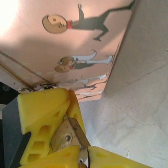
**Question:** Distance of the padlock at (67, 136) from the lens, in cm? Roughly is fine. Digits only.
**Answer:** 11

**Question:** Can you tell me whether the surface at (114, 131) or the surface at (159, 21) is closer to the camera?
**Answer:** surface at (159, 21)

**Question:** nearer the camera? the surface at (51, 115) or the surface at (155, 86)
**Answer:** surface at (51, 115)

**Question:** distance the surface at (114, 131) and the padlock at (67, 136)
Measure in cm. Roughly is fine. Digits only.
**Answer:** 15

